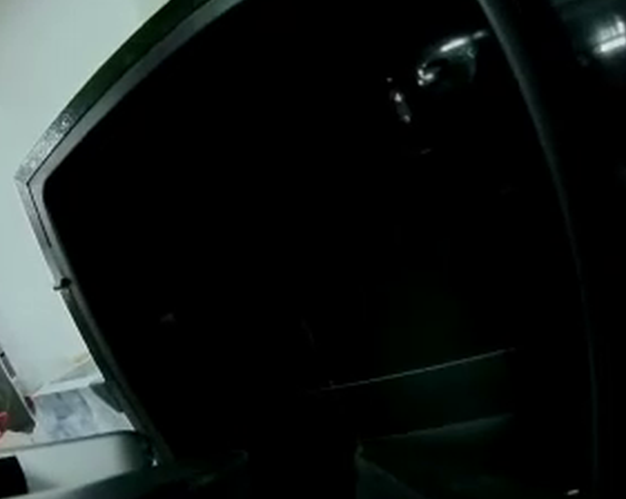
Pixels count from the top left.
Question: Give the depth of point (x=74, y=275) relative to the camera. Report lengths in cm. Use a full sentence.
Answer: The distance from the camera to point (x=74, y=275) is 23.1 cm.

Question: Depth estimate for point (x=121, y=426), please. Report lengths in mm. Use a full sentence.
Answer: The estimated depth of point (x=121, y=426) from the camera is 467 mm.

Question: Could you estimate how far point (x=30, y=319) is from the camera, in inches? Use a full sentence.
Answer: Point (x=30, y=319) is at a depth of 58.1 in.

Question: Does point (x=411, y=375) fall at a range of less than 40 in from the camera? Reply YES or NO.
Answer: YES

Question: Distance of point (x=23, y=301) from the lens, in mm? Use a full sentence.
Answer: Point (x=23, y=301) appears at a camera distance of 1464 mm.

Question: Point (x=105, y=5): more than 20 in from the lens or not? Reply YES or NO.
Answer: YES

